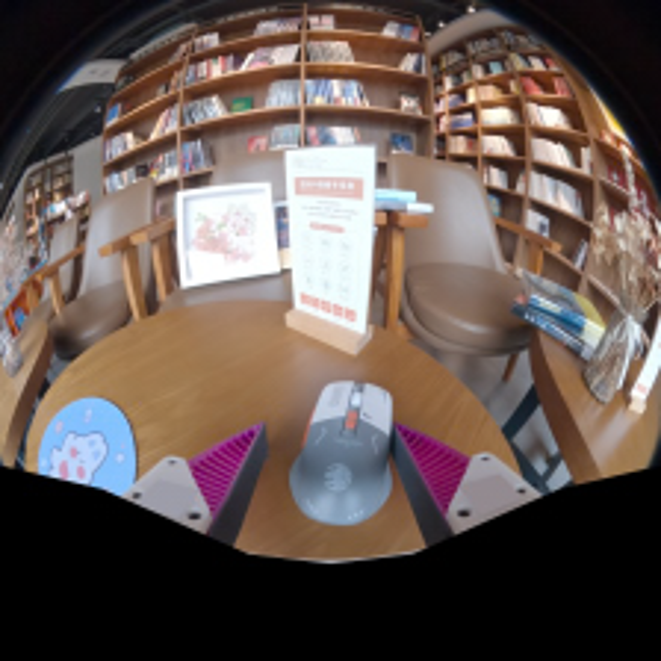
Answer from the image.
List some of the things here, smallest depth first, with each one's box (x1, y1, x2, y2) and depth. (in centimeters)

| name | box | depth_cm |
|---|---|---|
| gray computer mouse | [289, 381, 392, 525] | 12.7 |
| white sign with wooden base | [286, 145, 375, 354] | 22.3 |
| book | [375, 198, 434, 215] | 51.2 |
| book | [375, 189, 416, 204] | 52.9 |
| white framed floral picture | [177, 183, 280, 289] | 65.0 |
| brown leather chair | [387, 153, 561, 357] | 65.1 |
| brown leather chair | [136, 150, 292, 313] | 74.2 |
| book | [248, 136, 269, 153] | 144.5 |
| book | [487, 192, 502, 218] | 206.5 |

